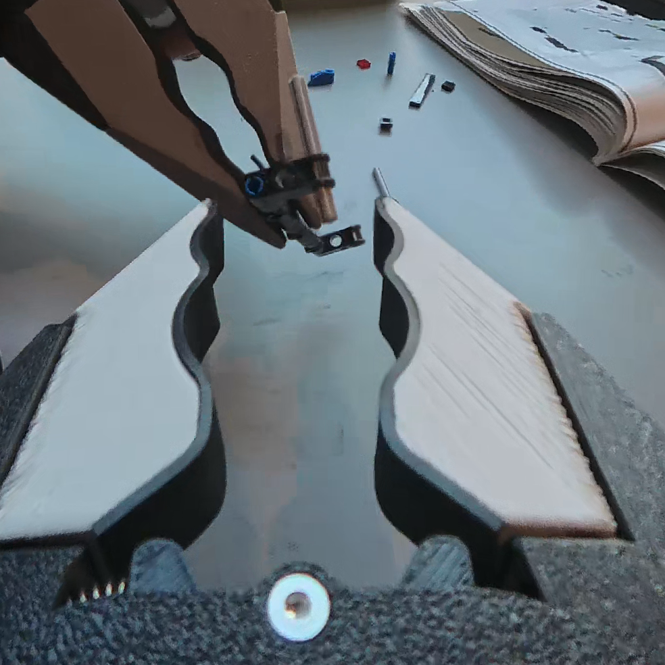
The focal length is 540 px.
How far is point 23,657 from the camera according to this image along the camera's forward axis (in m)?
0.051

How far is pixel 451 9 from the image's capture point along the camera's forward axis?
450mm

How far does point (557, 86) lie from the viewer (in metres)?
0.343

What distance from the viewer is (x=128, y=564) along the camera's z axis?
6.8cm

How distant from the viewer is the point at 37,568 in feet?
0.199

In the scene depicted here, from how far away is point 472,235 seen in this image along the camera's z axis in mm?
288

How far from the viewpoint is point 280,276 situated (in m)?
0.258

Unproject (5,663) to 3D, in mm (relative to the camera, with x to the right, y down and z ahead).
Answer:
(-29, 28, 51)

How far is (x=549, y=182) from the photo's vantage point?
32.2cm

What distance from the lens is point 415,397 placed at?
0.082 m
